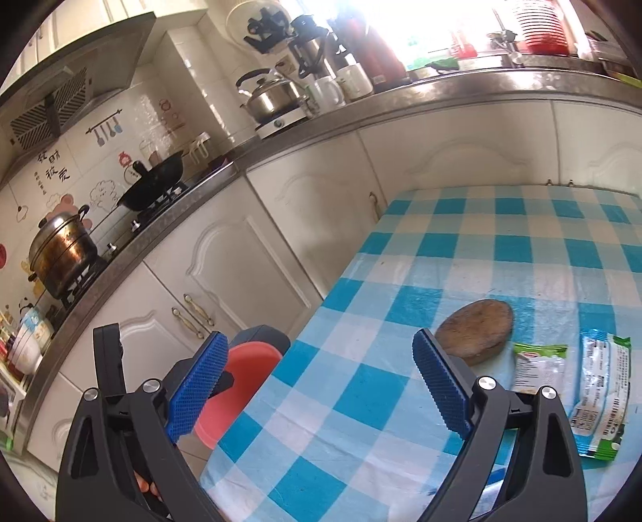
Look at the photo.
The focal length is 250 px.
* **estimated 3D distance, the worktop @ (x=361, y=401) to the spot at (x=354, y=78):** 705 millimeters
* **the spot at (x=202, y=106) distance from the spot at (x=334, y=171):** 791 millimeters
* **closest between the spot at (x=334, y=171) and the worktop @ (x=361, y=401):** the worktop @ (x=361, y=401)
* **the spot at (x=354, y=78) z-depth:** 521 millimeters
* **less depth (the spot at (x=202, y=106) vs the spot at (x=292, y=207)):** the spot at (x=292, y=207)
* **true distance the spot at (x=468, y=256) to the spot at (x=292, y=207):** 546 millimeters
